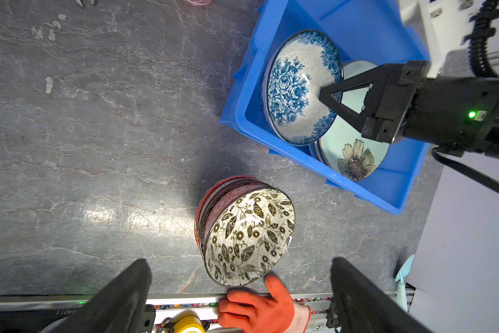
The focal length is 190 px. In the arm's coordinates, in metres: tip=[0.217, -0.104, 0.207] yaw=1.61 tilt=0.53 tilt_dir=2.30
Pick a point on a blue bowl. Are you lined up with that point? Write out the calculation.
Blue bowl: at (298, 86)
Going straight down, the gripper lands at: (177, 183)
Gap right in the image: about 0.155 m
Gap up in the image: about 0.125 m
Image right, in the arm's axes = (cos(yaw), sin(yaw)) = (cos(1.61), sin(1.61)) = (-0.039, 0.999)
Image up, in the arm's axes = (-sin(yaw), cos(yaw)) = (-0.999, -0.039)
Move = gap right * image right + gap up * image up = 0.155 * (-0.039, 0.999) + 0.125 * (-0.999, -0.039) = (-0.131, 0.150) m
New position = tip + move = (0.217, -0.104) + (-0.131, 0.150) = (0.086, 0.046) m
Distance to move = sqrt((-0.131)^2 + 0.150^2) = 0.199 m
Lined up (within 0.02 m)? 0.199 >= 0.02, so no
